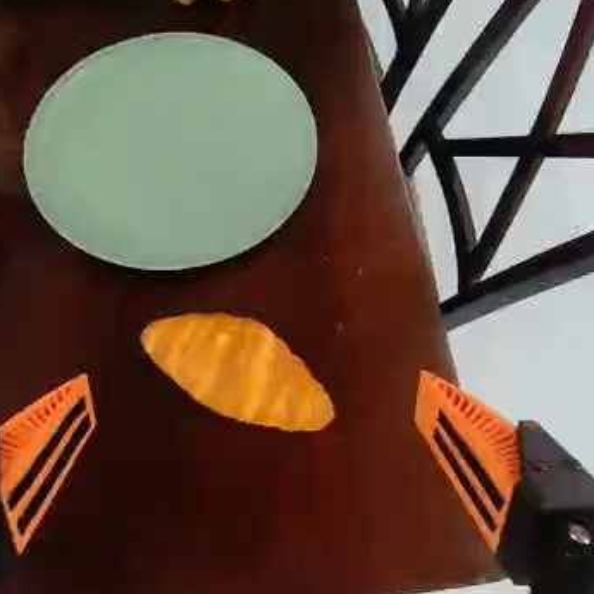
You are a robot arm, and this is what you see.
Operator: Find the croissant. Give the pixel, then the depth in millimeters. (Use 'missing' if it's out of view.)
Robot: [240, 371], 263 mm
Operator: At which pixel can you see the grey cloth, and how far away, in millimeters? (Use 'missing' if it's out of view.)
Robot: missing
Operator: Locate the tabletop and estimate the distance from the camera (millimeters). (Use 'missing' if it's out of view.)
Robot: [205, 534], 267 mm
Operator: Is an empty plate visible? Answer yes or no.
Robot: Yes.
